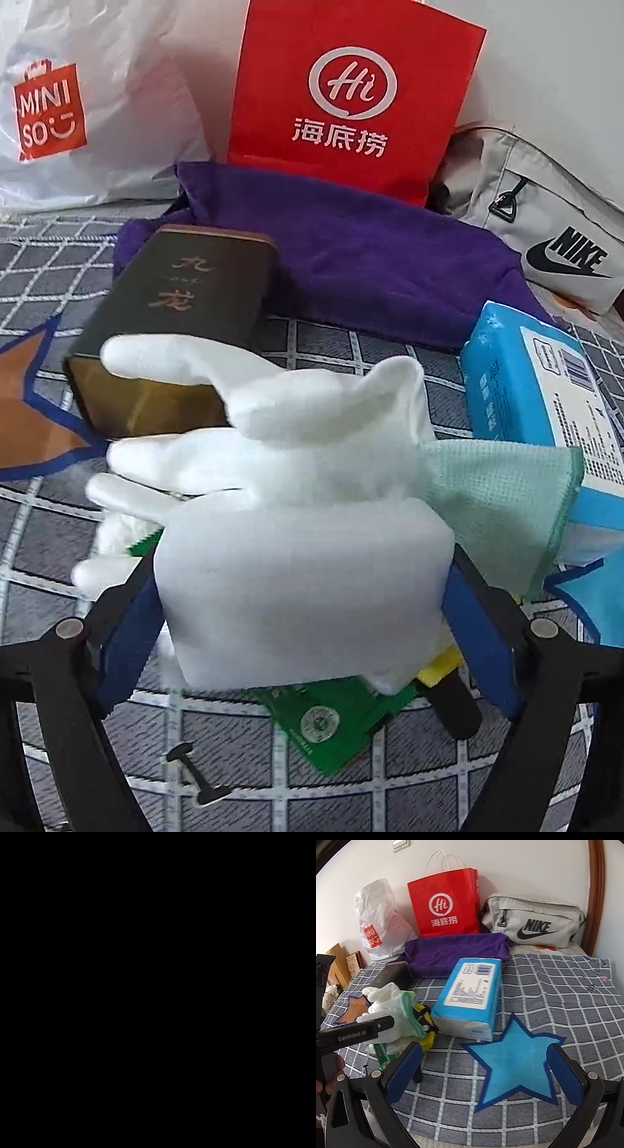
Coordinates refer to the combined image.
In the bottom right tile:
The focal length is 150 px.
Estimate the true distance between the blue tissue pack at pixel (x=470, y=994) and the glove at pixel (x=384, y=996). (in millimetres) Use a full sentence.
Between the blue tissue pack at pixel (x=470, y=994) and the glove at pixel (x=384, y=996), the distance is 150 mm.
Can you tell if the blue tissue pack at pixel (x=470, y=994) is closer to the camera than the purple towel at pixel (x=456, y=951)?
yes
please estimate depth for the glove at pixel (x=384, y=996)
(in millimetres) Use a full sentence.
The depth at the glove at pixel (x=384, y=996) is 225 mm.
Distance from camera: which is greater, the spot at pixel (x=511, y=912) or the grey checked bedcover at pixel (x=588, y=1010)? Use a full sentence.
When the spot at pixel (x=511, y=912) and the grey checked bedcover at pixel (x=588, y=1010) are compared by camera distance, the farther is the spot at pixel (x=511, y=912).
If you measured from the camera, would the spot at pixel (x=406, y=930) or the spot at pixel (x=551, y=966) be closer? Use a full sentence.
Between the spot at pixel (x=406, y=930) and the spot at pixel (x=551, y=966), the one that comes first in depth is the spot at pixel (x=551, y=966).
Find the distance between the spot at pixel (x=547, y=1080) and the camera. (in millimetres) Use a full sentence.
In camera coordinates, the spot at pixel (x=547, y=1080) has a depth of 156 mm.
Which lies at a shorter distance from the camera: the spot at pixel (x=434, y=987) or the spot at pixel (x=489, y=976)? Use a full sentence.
Looking at the spot at pixel (x=434, y=987) and the spot at pixel (x=489, y=976), the camera sits closer to the spot at pixel (x=489, y=976).
